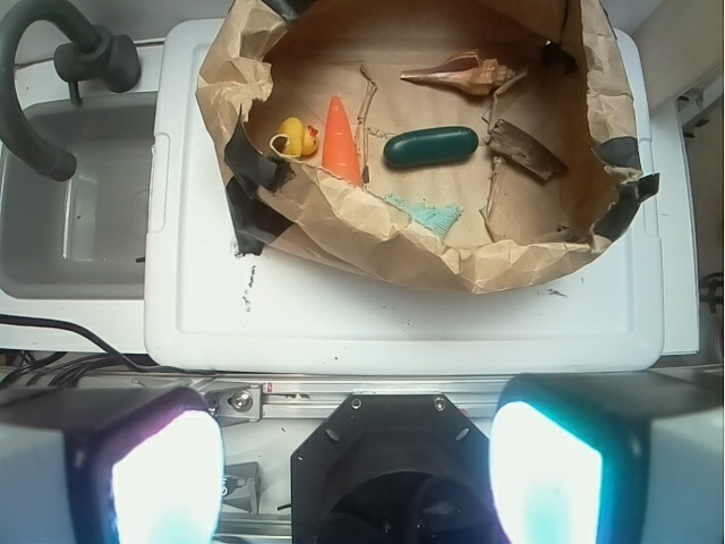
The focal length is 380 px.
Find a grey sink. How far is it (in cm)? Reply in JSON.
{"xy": [69, 215], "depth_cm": 31.1}
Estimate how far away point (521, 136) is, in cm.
27.9
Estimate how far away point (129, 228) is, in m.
0.31
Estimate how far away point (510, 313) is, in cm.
29.0
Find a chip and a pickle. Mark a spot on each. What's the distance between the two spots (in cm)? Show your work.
Chip: pixel (527, 150), depth ≈ 28.0 cm
Pickle: pixel (431, 147), depth ≈ 28.2 cm
Gap across the image ≈ 7.4 cm
Depth gap = 28.2 - 28.0 = 0.2 cm
Total distance = √(gap across the image² + depth gap²) = √(7.4² + 0.2²) = 7.4 cm
